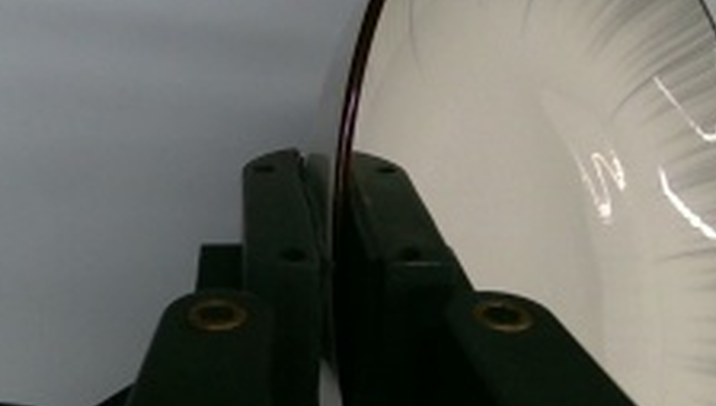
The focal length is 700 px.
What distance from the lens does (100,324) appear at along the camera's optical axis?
142 millimetres

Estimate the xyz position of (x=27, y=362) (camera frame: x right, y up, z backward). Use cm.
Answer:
(-6.7, -3.2, -13.3)

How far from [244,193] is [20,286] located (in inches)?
2.57

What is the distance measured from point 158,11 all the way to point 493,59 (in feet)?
0.30

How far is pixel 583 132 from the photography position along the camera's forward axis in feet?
0.69

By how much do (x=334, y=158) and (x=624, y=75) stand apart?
13.7 cm

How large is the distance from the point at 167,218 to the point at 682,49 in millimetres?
154

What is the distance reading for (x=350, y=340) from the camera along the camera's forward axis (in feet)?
0.30

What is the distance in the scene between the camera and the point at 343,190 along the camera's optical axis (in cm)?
10.1

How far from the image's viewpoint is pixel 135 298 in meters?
0.15

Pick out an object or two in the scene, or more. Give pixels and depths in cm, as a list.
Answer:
- plate (583,148): 21.2 cm

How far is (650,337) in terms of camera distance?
20.8 centimetres

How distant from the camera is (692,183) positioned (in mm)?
214

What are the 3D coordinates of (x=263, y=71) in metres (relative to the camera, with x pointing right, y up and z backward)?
(-0.025, 0.034, -0.181)

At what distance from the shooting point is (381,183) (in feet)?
0.35

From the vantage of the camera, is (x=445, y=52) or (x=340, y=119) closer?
(x=340, y=119)

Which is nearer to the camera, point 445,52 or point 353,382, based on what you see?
point 353,382

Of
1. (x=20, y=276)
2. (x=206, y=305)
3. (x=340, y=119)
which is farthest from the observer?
(x=20, y=276)
